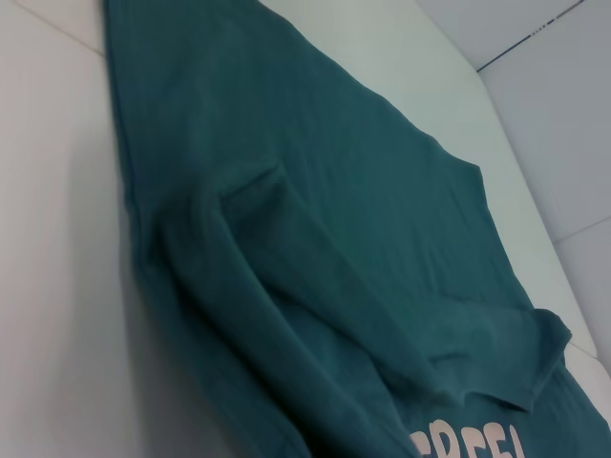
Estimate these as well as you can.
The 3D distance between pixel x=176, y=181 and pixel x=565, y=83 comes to 87 cm.
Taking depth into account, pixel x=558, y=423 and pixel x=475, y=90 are 64 cm apart.
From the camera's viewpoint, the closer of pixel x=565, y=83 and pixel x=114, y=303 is pixel x=114, y=303.
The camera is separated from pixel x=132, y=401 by 21 cm.
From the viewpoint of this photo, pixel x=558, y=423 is 52 cm away.
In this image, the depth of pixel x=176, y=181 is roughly 28 cm.
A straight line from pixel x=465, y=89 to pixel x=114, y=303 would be 83 cm long.
